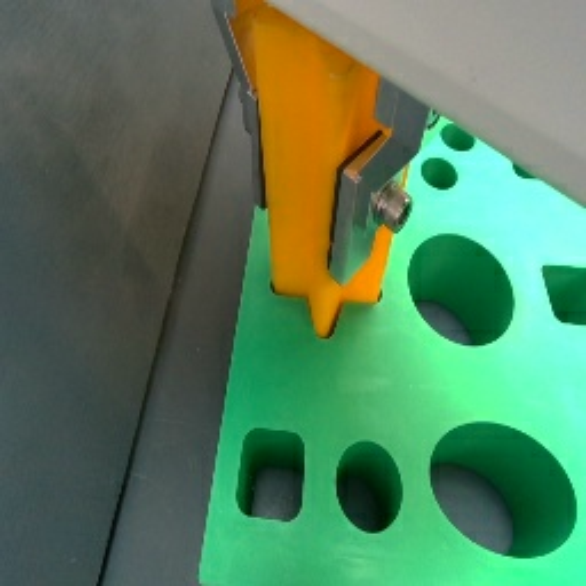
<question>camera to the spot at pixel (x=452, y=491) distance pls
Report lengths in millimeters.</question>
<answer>179 millimeters.</answer>
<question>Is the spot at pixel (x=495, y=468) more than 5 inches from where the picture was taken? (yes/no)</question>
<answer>Yes.</answer>
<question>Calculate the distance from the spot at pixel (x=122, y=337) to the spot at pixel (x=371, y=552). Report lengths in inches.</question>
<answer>6.2 inches.</answer>
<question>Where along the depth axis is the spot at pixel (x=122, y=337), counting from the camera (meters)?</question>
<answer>0.206 meters.</answer>
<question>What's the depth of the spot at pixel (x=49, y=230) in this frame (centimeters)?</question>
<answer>19.0 centimeters.</answer>
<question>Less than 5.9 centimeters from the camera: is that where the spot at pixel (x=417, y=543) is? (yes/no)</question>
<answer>No.</answer>
